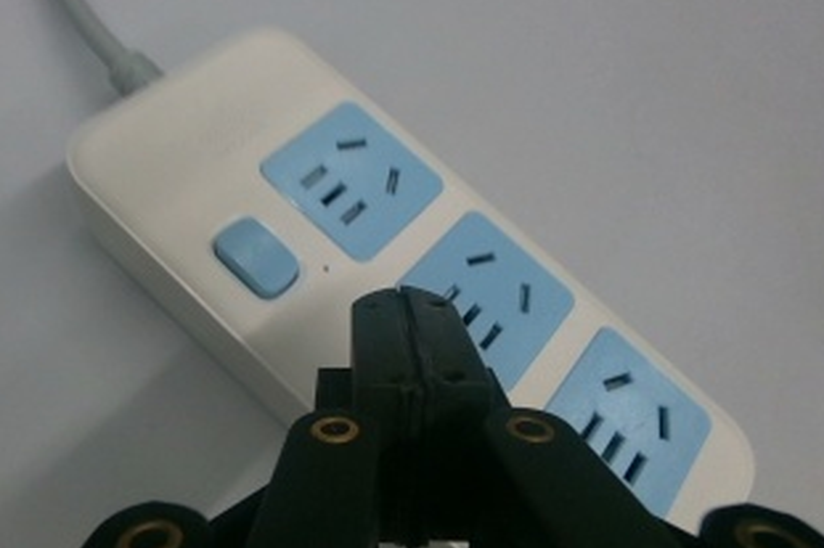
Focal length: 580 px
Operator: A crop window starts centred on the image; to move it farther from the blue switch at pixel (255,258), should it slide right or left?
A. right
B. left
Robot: A.
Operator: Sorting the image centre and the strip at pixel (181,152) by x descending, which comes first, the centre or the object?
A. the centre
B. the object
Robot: A.
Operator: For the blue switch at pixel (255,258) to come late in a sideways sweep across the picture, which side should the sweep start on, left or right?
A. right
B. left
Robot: A.
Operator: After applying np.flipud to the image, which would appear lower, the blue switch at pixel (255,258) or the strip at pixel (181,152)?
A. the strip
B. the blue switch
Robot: A.
